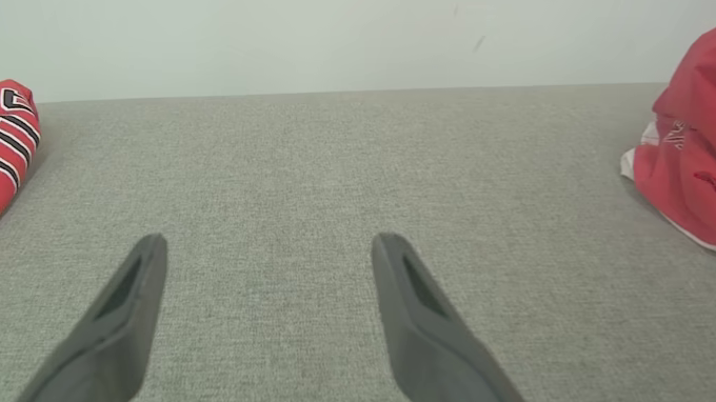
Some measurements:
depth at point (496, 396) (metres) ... 0.07
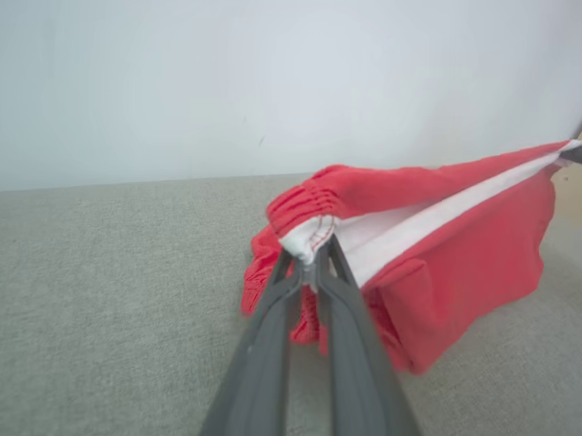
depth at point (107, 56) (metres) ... 0.38
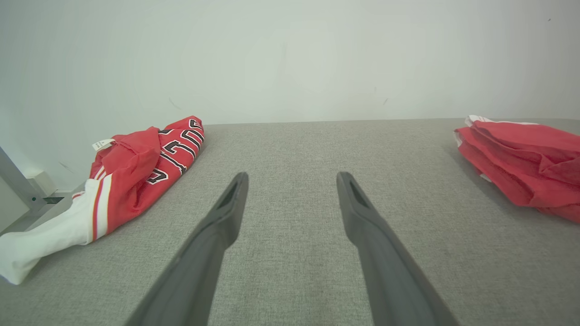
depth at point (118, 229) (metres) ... 0.24
